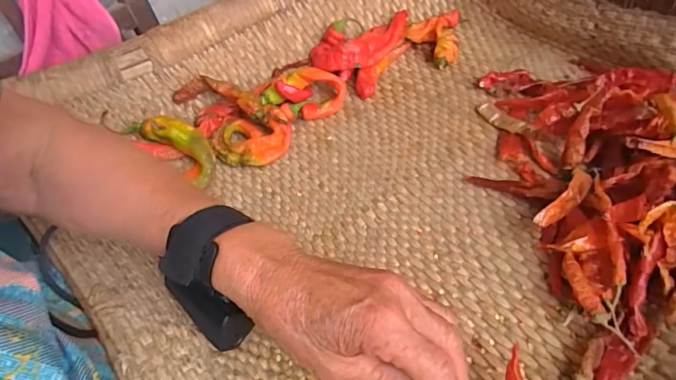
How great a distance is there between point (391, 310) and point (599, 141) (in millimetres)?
296

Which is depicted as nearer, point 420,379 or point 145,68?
point 420,379

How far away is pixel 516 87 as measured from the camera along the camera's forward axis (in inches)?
18.19

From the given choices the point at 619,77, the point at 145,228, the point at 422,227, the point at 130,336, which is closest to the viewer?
the point at 145,228

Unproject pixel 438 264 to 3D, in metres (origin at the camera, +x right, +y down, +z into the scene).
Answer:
(0.079, 0.059, 0.347)

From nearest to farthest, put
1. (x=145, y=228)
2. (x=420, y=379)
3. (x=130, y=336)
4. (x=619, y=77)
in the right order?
1. (x=420, y=379)
2. (x=145, y=228)
3. (x=130, y=336)
4. (x=619, y=77)

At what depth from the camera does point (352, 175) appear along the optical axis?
0.426 metres

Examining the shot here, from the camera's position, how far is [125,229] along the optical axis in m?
0.278

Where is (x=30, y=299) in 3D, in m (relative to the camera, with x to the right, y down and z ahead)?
(-0.167, 0.059, 0.240)

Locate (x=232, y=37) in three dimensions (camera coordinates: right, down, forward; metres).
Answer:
(-0.120, -0.174, 0.504)

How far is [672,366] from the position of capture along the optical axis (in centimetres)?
26.3

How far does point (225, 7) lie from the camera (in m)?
0.493

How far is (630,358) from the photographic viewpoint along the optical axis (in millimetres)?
274

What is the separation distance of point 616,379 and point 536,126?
0.741ft

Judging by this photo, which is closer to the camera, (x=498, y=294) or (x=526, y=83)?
(x=498, y=294)

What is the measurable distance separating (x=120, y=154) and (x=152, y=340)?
0.131 meters

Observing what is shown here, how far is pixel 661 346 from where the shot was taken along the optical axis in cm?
27.6

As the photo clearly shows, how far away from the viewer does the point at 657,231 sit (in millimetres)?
296

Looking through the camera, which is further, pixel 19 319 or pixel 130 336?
pixel 130 336

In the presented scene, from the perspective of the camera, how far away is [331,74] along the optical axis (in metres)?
0.488

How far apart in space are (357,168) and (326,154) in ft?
0.135

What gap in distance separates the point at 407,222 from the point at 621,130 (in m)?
0.197
